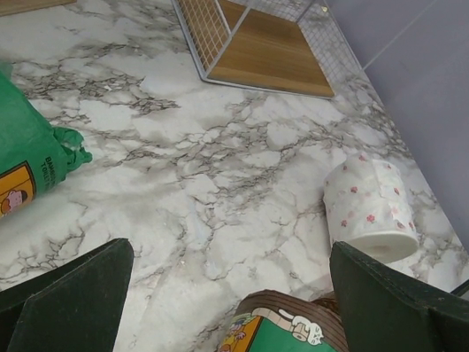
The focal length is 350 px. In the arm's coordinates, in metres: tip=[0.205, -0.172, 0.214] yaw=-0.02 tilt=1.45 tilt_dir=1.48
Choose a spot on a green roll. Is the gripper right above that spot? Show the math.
Green roll: at (13, 157)
Going straight down, the gripper lands at: (113, 334)
Offset right in the picture ≈ -0.105 m
Offset up in the picture ≈ 0.088 m
Picture right, in the arm's axes = (cos(yaw), sin(yaw)) = (cos(-0.02), sin(-0.02)) = (1.000, -0.020)
Picture up, in the arm's axes = (-sin(yaw), cos(yaw)) = (0.020, 1.000)
Move = offset right × picture right + offset up × picture up = -0.105 × (1.000, -0.020) + 0.088 × (0.020, 1.000) = (-0.103, 0.090) m
Goal = tip + move = (0.205, -0.172) + (-0.103, 0.090) = (0.102, -0.082) m
Length of the move = √((-0.103)² + 0.090²) = 0.137 m
Lined up (within 0.02 m)? 0.137 ≥ 0.02, so no
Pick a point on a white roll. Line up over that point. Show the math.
White roll: at (367, 208)
Going straight down, the gripper lands at: (113, 334)
Offset right in the picture ≈ 0.262 m
Offset up in the picture ≈ 0.164 m
Picture right, in the arm's axes = (cos(yaw), sin(yaw)) = (cos(-0.02), sin(-0.02)) = (1.000, -0.020)
Picture up, in the arm's axes = (-sin(yaw), cos(yaw)) = (0.020, 1.000)
Move = offset right × picture right + offset up × picture up = 0.262 × (1.000, -0.020) + 0.164 × (0.020, 1.000) = (0.265, 0.159) m
Goal = tip + move = (0.205, -0.172) + (0.265, 0.159) = (0.470, -0.013) m
Length of the move = √(0.265² + 0.159²) = 0.309 m
Lined up before the move (within 0.02 m)? 0.309 ≥ 0.02, so no
